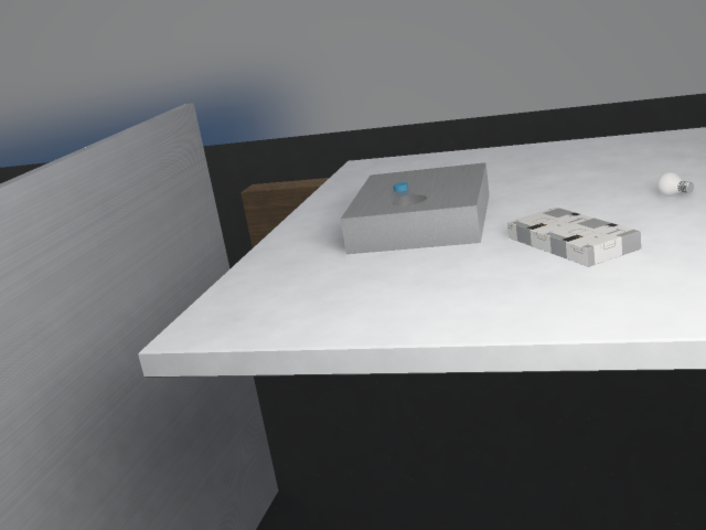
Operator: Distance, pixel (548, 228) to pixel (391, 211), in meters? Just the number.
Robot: 0.191
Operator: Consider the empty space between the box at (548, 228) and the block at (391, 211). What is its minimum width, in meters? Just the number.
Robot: 0.033
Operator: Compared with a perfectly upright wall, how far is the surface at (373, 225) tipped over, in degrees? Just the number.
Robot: 0
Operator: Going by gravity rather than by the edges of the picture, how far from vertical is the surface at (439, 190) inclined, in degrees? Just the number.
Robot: 90
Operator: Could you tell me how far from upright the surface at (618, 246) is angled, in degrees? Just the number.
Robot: 0
